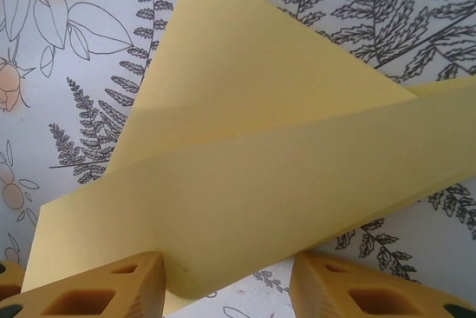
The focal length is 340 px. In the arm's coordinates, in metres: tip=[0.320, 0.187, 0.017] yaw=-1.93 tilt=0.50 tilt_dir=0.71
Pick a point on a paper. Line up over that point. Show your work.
Paper: at (195, 179)
Spot straight below the gripper: (231, 268)
Gap right in the image ≈ -0.010 m
Gap up in the image ≈ 0.024 m
Image right, in the arm's axes = (cos(yaw), sin(yaw)) = (cos(-1.93), sin(-1.93)) = (-0.352, -0.936)
Image up, in the arm's axes = (-sin(yaw), cos(yaw)) = (0.936, -0.352)
Move = gap right * image right + gap up * image up = -0.010 * (-0.352, -0.936) + 0.024 * (0.936, -0.352) = (0.026, 0.001) m
Target = tip + move = (0.320, 0.187) + (0.026, 0.001) = (0.346, 0.188) m
Distance to move = sqrt(0.026^2 + 0.001^2) = 0.026 m
Lined up to begin with (within 0.02 m)? 0.026 >= 0.02, so no
